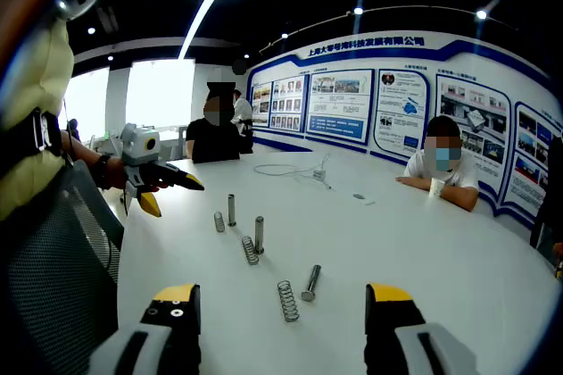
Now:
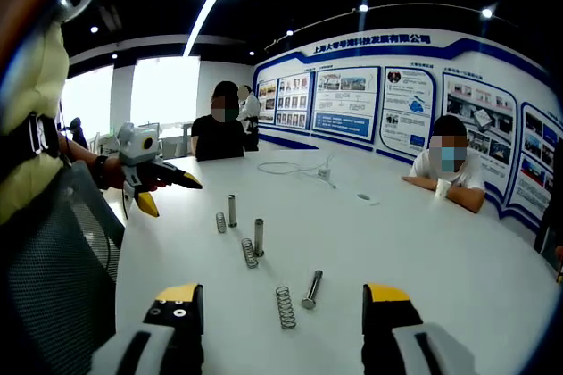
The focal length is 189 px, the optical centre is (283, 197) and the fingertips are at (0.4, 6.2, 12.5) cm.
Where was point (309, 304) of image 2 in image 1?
[308, 297]
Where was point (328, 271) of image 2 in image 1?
[326, 266]
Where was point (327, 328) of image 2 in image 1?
[327, 320]
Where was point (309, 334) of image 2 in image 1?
[309, 327]
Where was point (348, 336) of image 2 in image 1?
[349, 331]
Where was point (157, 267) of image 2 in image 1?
[158, 266]
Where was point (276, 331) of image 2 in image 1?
[277, 325]
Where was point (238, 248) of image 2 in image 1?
[239, 246]
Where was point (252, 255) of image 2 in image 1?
[252, 252]
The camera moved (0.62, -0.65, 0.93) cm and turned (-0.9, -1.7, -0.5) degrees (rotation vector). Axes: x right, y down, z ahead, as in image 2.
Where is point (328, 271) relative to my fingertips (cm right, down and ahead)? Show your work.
Same point in image 1: (326, 266)
Lens distortion: small
Without the rotation = (326, 266) rotated by (0.9, 1.7, 0.5) degrees = (331, 264)
Parallax in y = 264 − 271 = -7 px, too small to triangulate
Estimated depth ≈ 24.5 cm
Right of the camera ≈ 6.3 cm
Down from the camera ≈ 10.4 cm
Offset = (right, down, depth) − fingertips = (6.3, 10.4, 24.5) − (0.4, 6.2, 12.5) = (5.9, 4.2, 12.0) cm
Between the fingers? no
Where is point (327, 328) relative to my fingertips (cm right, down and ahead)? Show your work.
Same point in image 1: (327, 320)
Lens distortion: too large to triangulate
Estimated depth ≈ 16.2 cm
Right of the camera ≈ 4.7 cm
Down from the camera ≈ 13.9 cm
Offset = (right, down, depth) − fingertips = (4.7, 13.9, 16.2) − (0.4, 6.2, 12.5) = (4.3, 7.7, 3.7) cm
Between the fingers? no
